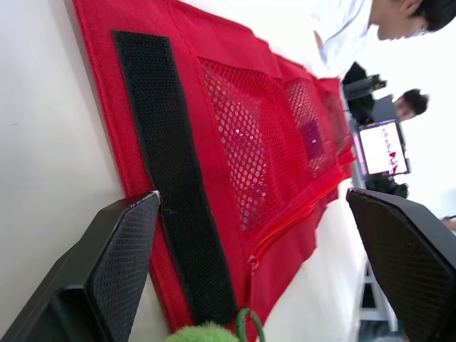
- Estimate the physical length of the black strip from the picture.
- It measures roughly 115 millimetres.
